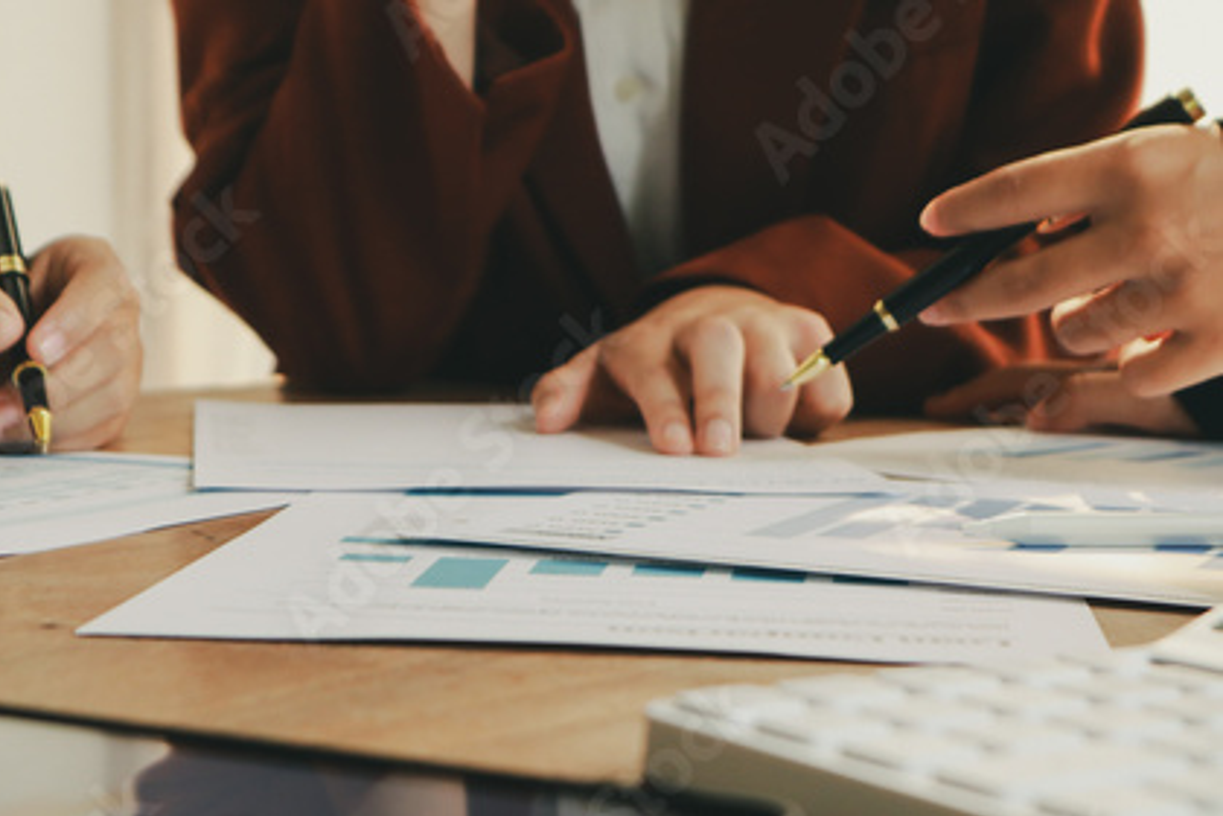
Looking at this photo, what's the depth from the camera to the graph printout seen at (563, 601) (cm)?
60.0 centimeters.
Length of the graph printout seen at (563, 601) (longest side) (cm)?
28.5 centimeters.
